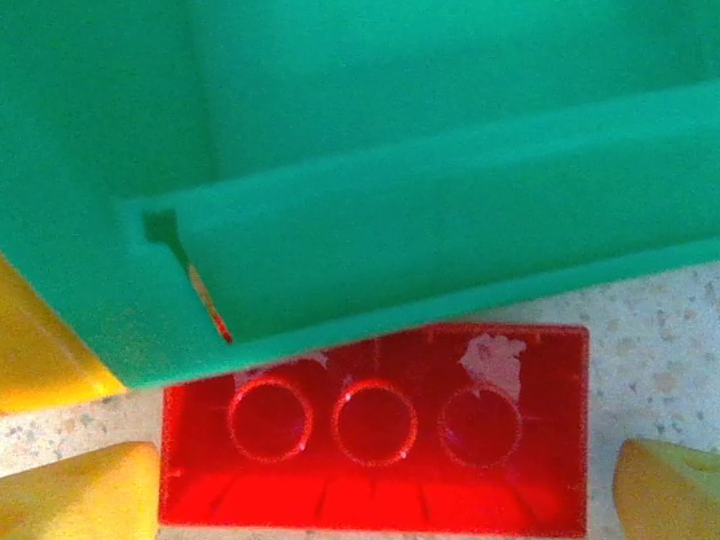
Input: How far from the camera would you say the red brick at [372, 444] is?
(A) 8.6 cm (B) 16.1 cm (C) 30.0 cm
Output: (A)
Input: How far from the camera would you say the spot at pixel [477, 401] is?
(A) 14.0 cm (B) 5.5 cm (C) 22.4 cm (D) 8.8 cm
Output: (D)
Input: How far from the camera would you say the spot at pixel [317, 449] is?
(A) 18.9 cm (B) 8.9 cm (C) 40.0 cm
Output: (B)
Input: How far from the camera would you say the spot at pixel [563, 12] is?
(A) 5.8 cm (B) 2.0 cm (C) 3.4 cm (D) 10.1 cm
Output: (D)
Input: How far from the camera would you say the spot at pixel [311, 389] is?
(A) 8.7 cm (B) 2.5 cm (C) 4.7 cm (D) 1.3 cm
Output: (A)
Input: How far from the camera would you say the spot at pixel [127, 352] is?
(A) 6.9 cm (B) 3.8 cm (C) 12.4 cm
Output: (A)
